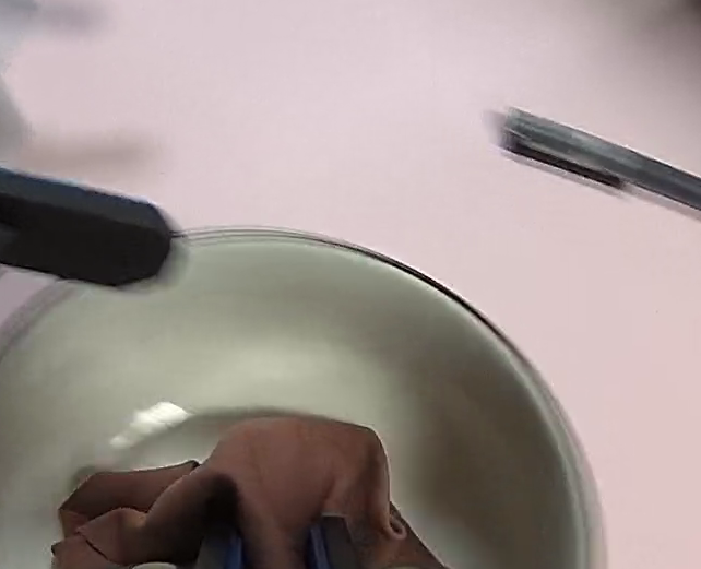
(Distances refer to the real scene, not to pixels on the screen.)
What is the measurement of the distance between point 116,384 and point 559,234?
0.144 metres

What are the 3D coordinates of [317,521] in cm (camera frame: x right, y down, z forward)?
(-0.5, 3.6, 12.1)

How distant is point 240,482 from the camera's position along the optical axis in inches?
4.67

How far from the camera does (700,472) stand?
8.07 inches

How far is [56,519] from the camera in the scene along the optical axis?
0.429ft

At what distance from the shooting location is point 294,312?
0.154 meters

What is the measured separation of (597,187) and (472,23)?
73 millimetres

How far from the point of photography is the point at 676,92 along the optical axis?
276 millimetres

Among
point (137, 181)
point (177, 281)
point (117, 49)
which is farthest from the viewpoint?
point (117, 49)

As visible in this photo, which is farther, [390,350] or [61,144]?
[61,144]

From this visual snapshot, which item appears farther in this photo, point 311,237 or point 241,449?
point 311,237

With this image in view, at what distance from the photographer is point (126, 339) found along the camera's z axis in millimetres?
138

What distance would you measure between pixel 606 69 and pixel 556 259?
8.8cm

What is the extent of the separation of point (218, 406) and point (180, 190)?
85 mm

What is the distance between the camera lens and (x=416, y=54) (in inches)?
10.16

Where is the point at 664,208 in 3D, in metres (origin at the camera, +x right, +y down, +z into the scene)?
(0.101, -0.025, 0.248)

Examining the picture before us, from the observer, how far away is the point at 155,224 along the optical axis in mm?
127
